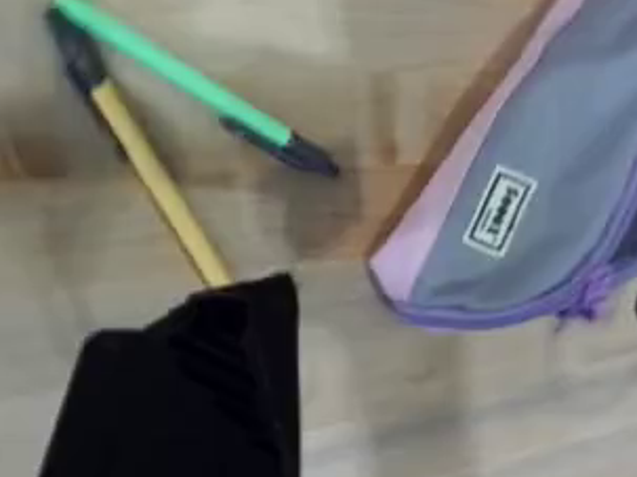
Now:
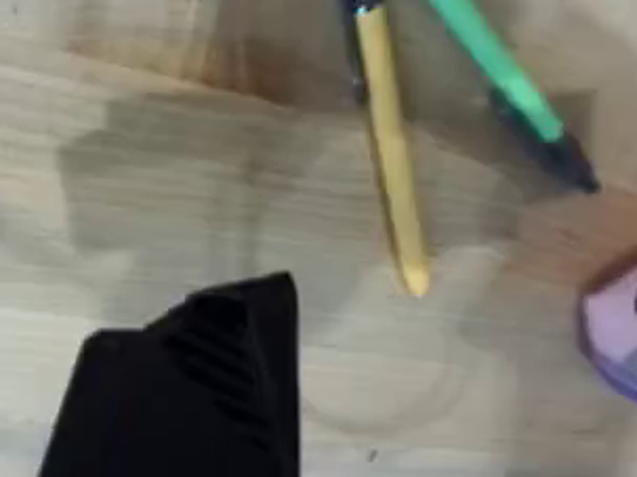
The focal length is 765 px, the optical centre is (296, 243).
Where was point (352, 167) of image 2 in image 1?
[135, 213]
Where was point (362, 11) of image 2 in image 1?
[94, 89]
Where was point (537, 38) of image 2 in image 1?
[243, 71]
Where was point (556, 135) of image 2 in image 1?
[288, 139]
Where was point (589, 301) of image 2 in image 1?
[372, 261]
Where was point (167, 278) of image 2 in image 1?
[20, 352]
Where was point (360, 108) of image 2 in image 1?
[123, 163]
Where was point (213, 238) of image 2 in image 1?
[40, 307]
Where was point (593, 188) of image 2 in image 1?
[336, 171]
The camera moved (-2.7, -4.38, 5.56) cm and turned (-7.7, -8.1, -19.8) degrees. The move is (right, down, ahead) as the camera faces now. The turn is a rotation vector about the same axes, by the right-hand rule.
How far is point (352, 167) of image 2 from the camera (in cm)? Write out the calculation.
In image 1: (135, 213)
Lens distortion: small
With the camera's turn undone = (135, 213) rotated by (7.7, 8.1, 19.8) degrees = (279, 78)
Parallax in y = 78 - 167 = -89 px
Pixels from centre = 78 - 243 = -165 px
Depth = (focal length * move down - pixels from centre * move ahead) / parallax = (765 * (-4.38) - (-165) * 5.56) / (-89) = (-3350.7 - (-917.4)) / (-89) = -2433.3 / (-89) = 27.3 cm
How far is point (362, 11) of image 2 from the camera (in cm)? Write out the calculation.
In image 1: (94, 89)
Lens distortion: small
With the camera's turn undone = (94, 89) rotated by (7.7, 8.1, 19.8) degrees = (281, -58)
Parallax in x = 281 - 362 = -81 px
Pixels from centre = 281 - 296 = -15 px
Depth = (focal length * move right - pixels from centre * move ahead) / parallax = (765 * (-2.7) - (-15) * 5.56) / (-81) = (-2065.5 - (-83.4)) / (-81) = -1982.1 / (-81) = 24.5 cm
